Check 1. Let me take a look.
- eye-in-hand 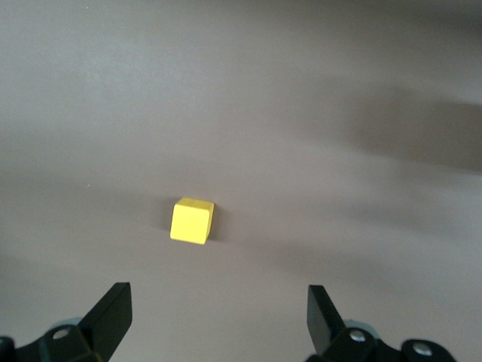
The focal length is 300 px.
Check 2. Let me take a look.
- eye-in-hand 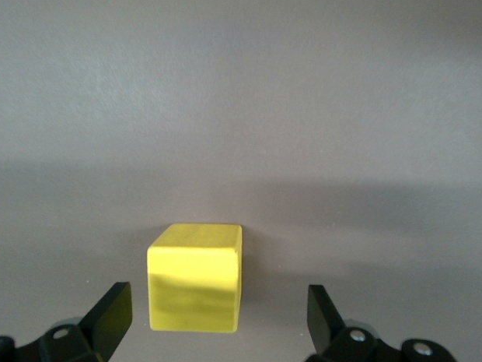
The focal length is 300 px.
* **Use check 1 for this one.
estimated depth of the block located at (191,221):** 41 cm.
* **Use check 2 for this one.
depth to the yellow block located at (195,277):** 16 cm.
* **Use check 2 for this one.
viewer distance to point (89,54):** 20 cm.
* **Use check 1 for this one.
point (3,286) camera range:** 50 cm.
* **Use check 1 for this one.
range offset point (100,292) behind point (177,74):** 6 cm.
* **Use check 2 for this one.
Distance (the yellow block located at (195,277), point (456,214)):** 18 cm.
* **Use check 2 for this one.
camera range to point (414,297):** 21 cm.
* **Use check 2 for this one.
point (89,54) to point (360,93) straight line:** 18 cm.
